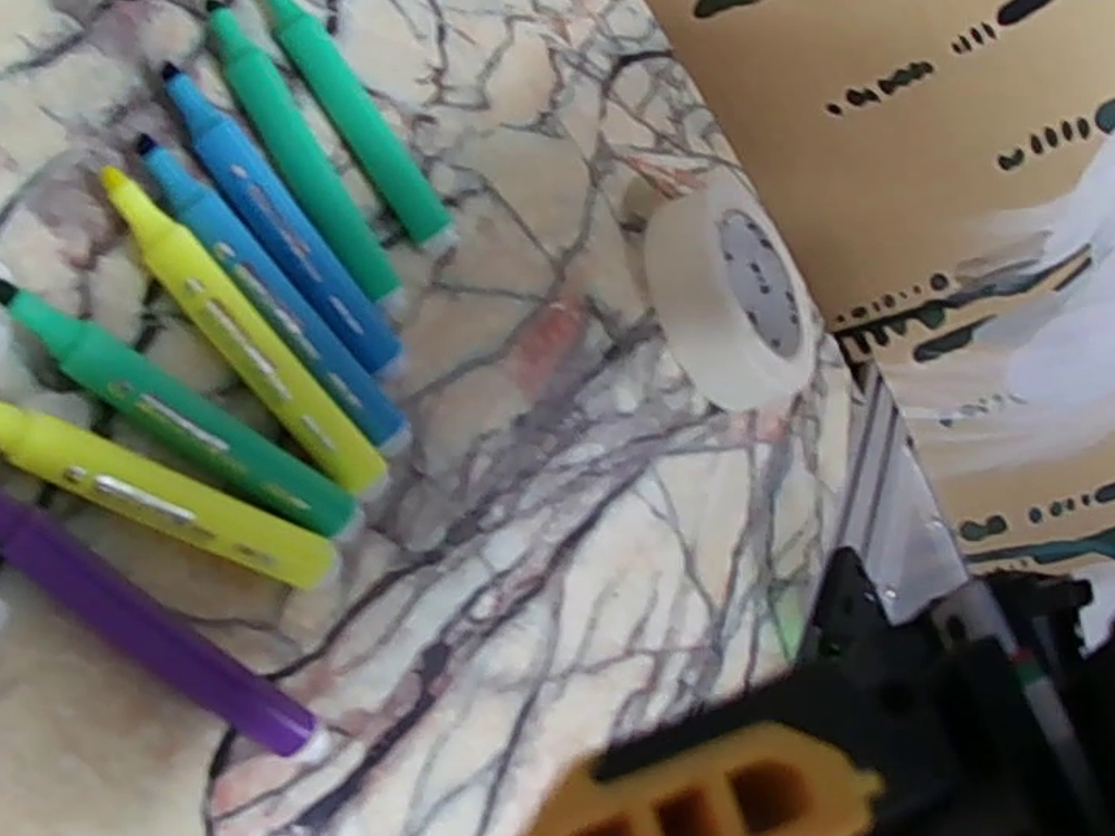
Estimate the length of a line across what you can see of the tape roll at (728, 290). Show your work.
Actual size ≈ 11.3 cm
Edges: (677, 198), (779, 400)
Size in the image = √((779 − 677)² + (400 − 198)²) = 226 px
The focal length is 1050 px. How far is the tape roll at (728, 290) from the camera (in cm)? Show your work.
Distance = focal length × actual size ÷ size in the image = 1050 × 11.3 ÷ 226 = 52.5 cm
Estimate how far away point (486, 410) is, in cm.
37.4
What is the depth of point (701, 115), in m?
0.634
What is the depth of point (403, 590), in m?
0.315
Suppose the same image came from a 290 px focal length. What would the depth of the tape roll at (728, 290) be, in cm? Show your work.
Distance = focal length × actual size ÷ size in the image = 290 × 11.3 ÷ 226 = 14.5 cm
